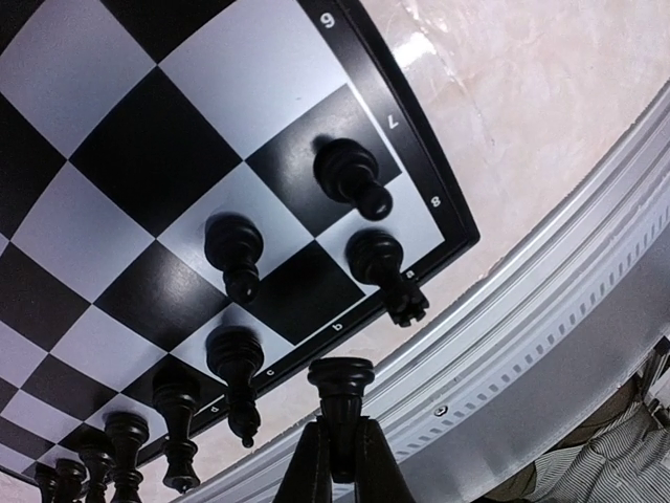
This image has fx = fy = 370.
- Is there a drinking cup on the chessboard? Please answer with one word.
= No
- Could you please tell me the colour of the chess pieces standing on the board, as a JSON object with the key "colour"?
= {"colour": "black"}
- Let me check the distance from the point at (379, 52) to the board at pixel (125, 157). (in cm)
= 7
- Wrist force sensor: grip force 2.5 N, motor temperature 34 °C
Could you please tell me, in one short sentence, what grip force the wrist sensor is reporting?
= The reported grip force is 2.5 N.
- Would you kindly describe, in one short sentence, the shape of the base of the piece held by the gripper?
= The base of the held piece is round.
